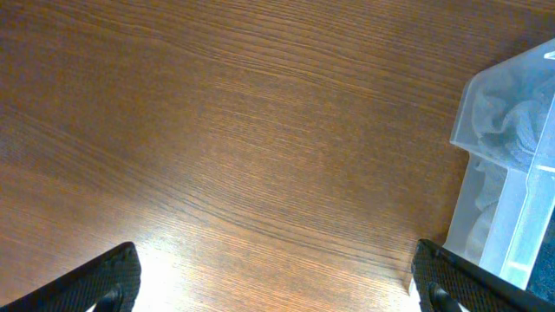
Input: How far is pixel (15, 109) from me, looking through this camera in cm? Number only.
Output: 32.2
Input: So how far away from us is pixel (186, 158) in this picture in cm? Number only.
Output: 30.2
Input: Tell me the distance from the viewpoint to pixel (455, 230). I need it in cm. Number only.
Output: 27.2
Input: Tell me the distance from the camera to the table located at (218, 130). I need it in cm. Number only.
Output: 29.3
Input: Quick one: depth of pixel (212, 150) in cm? Number only.
Output: 29.7
Input: Give me the depth of pixel (48, 17). I need it in cm. Number only.
Output: 30.0
Input: Estimate the distance from the camera to pixel (153, 17). I need it in cm. Number only.
Output: 28.5
Input: distance the table located at (218, 130) and pixel (186, 158)
I need it in cm. Number only.
Output: 4.7
